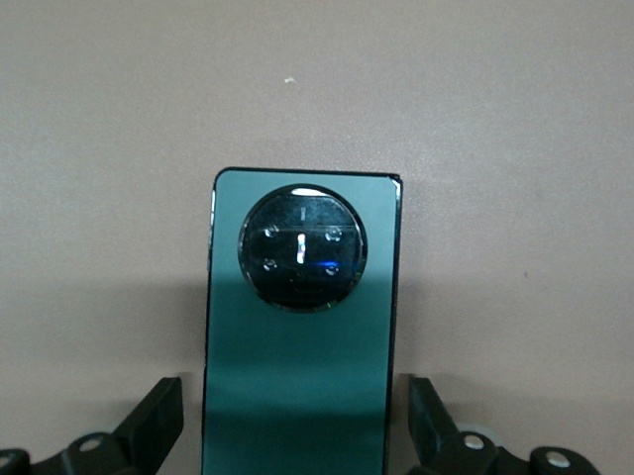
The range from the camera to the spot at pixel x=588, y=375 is 14.8 cm.
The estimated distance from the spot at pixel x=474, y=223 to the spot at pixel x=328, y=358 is 7.7 cm.
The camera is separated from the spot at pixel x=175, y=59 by 15.5 cm.
